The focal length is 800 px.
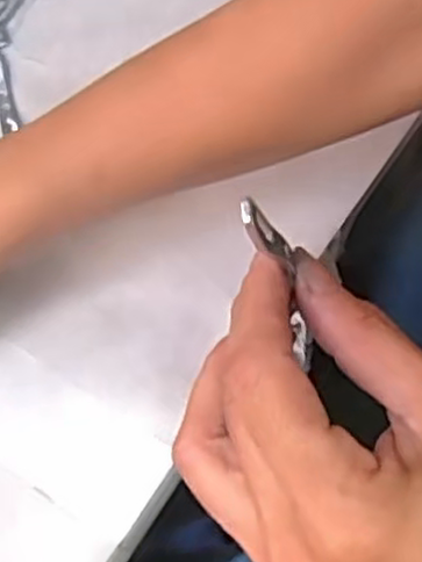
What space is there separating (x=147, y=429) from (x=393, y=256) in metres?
0.261

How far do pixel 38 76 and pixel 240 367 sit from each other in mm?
309

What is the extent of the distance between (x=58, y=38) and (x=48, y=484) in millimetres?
240

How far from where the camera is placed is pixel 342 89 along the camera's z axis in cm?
29.6

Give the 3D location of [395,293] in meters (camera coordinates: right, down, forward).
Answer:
(0.130, 0.008, 0.552)

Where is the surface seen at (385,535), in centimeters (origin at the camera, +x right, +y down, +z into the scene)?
(3.8, 5.5, 17.6)

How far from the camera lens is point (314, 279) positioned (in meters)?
0.216

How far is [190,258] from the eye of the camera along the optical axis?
16.16 inches

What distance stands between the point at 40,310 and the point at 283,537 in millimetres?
243

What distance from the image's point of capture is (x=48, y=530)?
382mm

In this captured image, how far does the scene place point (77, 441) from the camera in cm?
39.3

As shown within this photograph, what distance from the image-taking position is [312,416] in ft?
0.609

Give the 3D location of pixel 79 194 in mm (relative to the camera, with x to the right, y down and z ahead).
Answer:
(-50, -34, 319)

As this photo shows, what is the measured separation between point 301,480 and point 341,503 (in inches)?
0.39

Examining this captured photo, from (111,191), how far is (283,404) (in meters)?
0.159

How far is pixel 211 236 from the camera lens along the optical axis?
0.412 meters

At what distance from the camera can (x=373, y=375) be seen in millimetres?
205

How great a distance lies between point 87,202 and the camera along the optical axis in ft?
1.058
